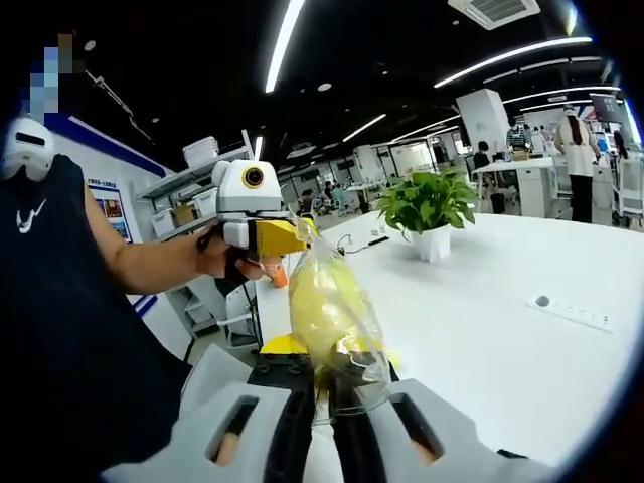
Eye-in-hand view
what depth is the potted plant at (428, 216) at
1.9 feet
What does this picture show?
It shows a gripper's view of a yellow item in a clear plastic bag beside a white table, with a person holding another gripper device in a busy indoor workspace.
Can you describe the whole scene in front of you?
I'm in a large open office or workshop with a dark ceiling and long strip lights. A person in a dark sleeveless top stands on the left holding a white and yellow gripper device, and a white table with a leafy potted plant is on the right. Shelves stand behind the person, and other people and desks are visible in the background.
For the log: distance between the spot at pixel (353, 238) and the potted plant at (428, 216)?
2.4 feet
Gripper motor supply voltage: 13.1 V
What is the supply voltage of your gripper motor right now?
13.1 V
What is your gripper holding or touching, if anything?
A clear plastic bag with something yellow inside
